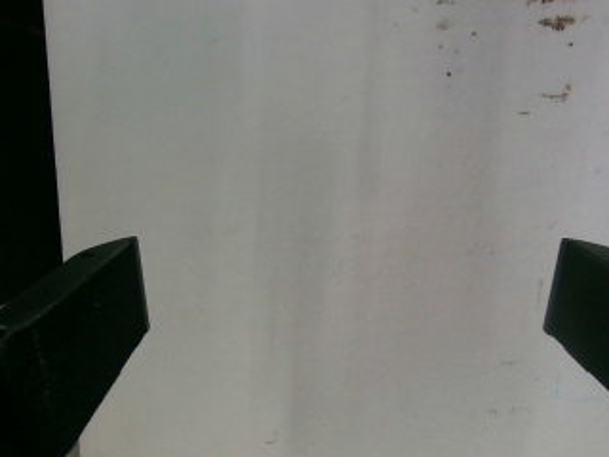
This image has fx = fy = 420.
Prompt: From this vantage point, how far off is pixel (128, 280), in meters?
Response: 0.09m

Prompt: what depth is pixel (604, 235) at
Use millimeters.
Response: 205mm

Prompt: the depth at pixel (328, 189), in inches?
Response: 8in

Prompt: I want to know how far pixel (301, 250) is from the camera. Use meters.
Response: 0.20m

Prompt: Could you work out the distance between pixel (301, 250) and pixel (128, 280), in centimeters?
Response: 12cm

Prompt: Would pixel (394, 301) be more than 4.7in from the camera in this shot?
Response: Yes

